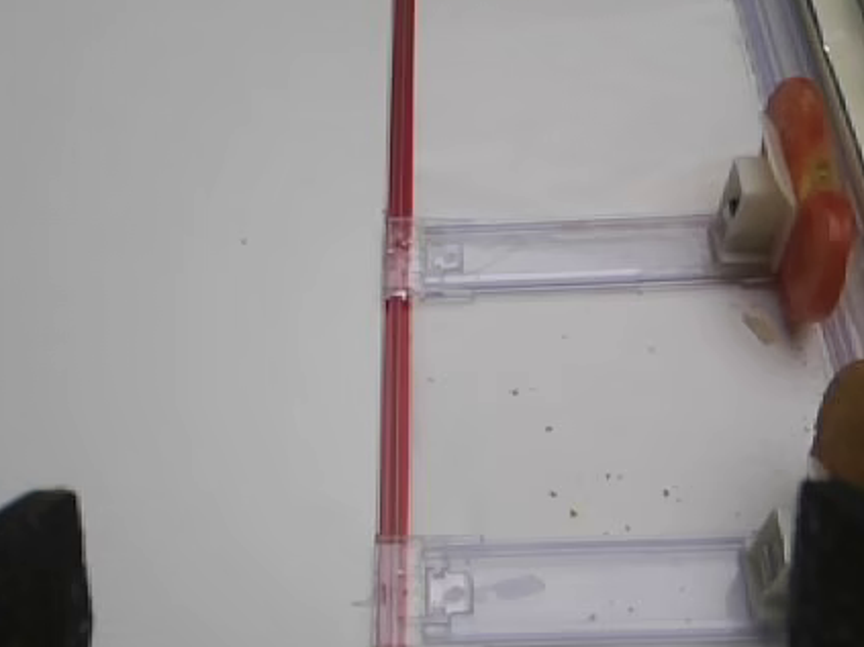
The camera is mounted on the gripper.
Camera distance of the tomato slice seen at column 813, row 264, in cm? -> Somewhere near 34.4 centimetres.
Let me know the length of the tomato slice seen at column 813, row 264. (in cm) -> Around 4.9 centimetres, longest side.
